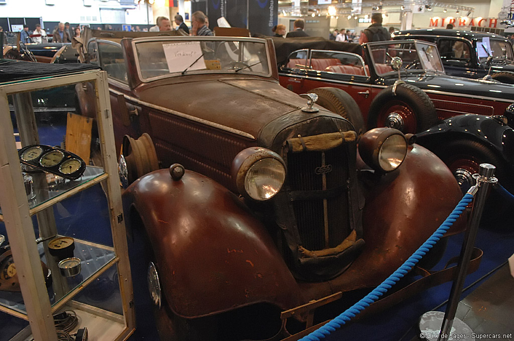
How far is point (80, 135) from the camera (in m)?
2.412
